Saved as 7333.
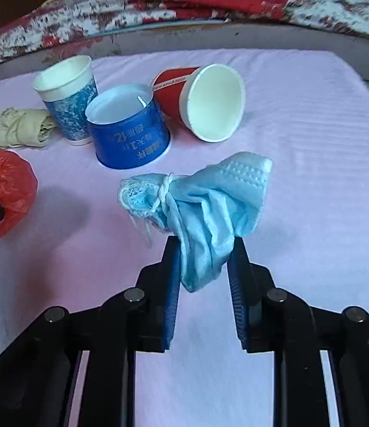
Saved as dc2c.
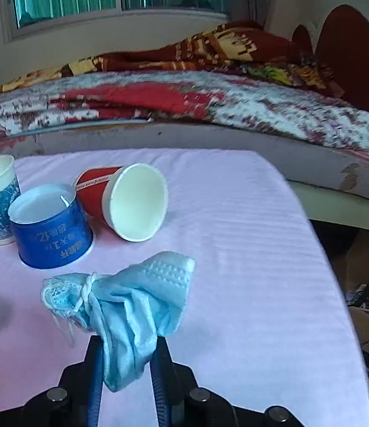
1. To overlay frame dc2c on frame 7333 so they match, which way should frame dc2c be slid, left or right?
right
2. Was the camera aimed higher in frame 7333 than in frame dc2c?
no
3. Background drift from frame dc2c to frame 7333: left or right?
right
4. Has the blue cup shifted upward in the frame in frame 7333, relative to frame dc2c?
yes
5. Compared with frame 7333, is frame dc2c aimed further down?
no
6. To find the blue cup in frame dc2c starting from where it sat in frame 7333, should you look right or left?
left
